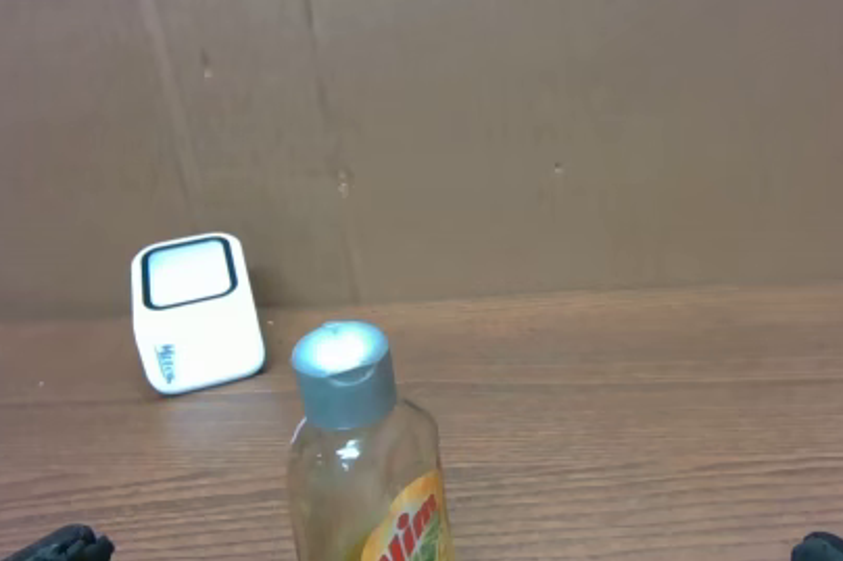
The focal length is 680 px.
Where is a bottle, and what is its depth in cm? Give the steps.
Location: (362, 468)
Endpoints: (292, 523), (442, 500)
Size in pixels = sqrt((442 - 292)^2 + (523 - 500)^2) = 152 px
True size: about 5.3 cm
Depth = focal length * true size / size in pixels = 680 * 5.3 / 152 = 23.7 cm
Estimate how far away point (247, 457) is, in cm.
44.3
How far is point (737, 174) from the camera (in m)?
0.570
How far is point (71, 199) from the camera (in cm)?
64.7
